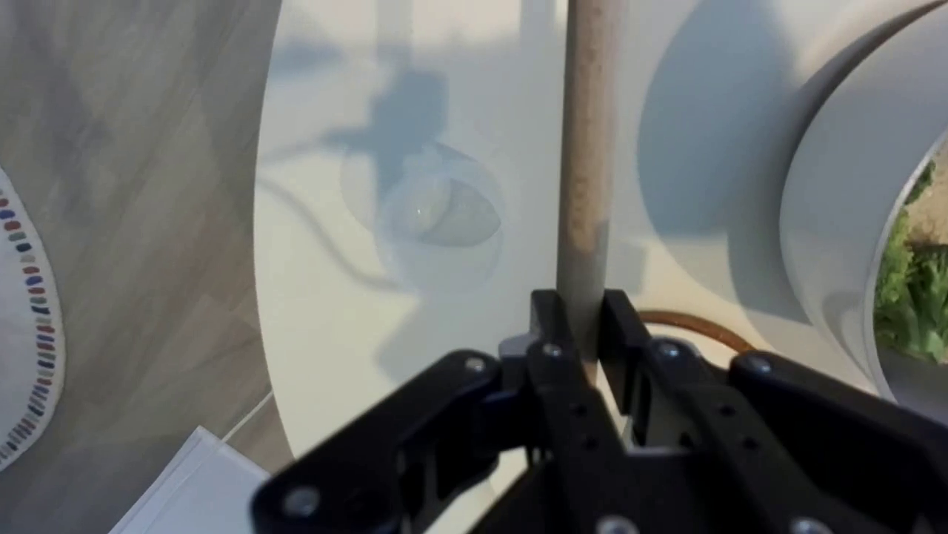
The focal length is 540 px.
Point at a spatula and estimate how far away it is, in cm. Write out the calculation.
Location: (586, 133)
Edge pixels: (561, 188), (610, 192)
Span in pixels = √((610 - 561)² + (192 - 188)²) = 49 px
Physical span ≈ 1.3 cm
Distance from the camera = focal length × physical span / span in pixels = 540 × 1.3 / 49 = 14.3 cm
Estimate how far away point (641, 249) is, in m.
0.331
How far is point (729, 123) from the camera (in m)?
0.298
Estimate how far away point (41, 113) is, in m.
1.159
